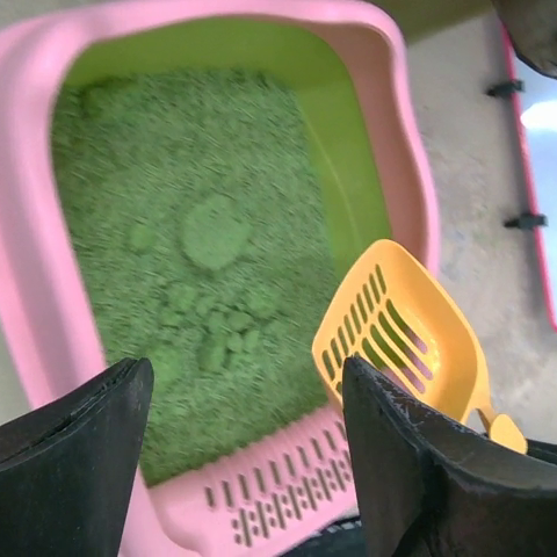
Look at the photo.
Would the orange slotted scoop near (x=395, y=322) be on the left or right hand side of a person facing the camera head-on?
left

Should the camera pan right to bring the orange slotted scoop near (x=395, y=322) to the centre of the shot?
yes

